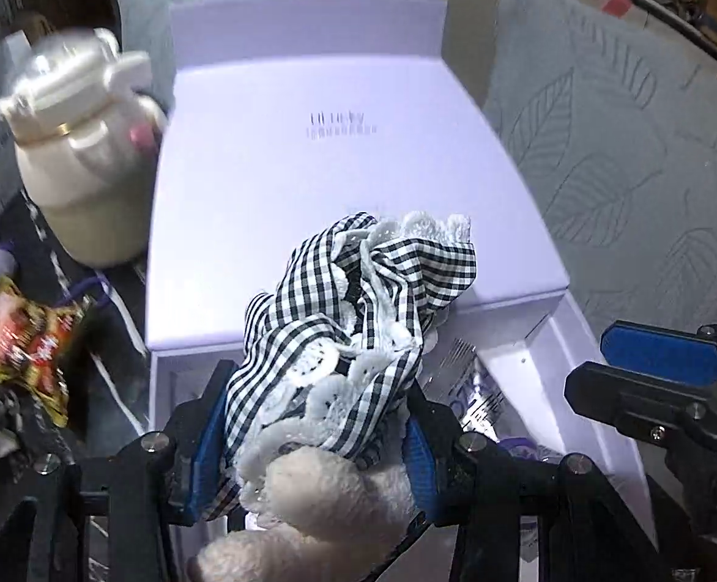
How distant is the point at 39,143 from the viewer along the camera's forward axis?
14.0cm

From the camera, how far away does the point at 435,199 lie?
20.2 cm

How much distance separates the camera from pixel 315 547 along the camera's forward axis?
65 millimetres

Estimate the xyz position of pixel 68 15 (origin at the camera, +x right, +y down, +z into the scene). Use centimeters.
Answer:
(-234.1, -232.1, 176.8)

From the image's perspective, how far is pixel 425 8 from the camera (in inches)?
9.45

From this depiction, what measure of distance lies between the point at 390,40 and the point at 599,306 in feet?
1.156

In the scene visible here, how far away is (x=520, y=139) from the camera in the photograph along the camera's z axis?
0.359 metres

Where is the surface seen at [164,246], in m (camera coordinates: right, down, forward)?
(-0.095, -0.022, 0.167)

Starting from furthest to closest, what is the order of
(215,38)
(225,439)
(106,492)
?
1. (215,38)
2. (225,439)
3. (106,492)

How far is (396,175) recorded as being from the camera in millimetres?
205

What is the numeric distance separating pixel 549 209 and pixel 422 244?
338 mm

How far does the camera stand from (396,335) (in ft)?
0.280

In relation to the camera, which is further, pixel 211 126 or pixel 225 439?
pixel 211 126

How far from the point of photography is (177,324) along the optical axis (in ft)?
0.502

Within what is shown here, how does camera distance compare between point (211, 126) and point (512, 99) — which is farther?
point (512, 99)

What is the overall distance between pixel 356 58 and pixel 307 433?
0.927ft

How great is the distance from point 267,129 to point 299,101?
3.5cm

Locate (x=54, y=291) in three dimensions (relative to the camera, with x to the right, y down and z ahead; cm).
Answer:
(-23.2, 0.3, 22.0)

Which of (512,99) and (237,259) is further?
(512,99)

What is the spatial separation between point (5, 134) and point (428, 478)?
45.5 centimetres

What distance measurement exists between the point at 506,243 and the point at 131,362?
0.235 m

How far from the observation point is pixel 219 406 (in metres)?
0.088

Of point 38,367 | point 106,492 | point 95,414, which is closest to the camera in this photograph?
point 106,492
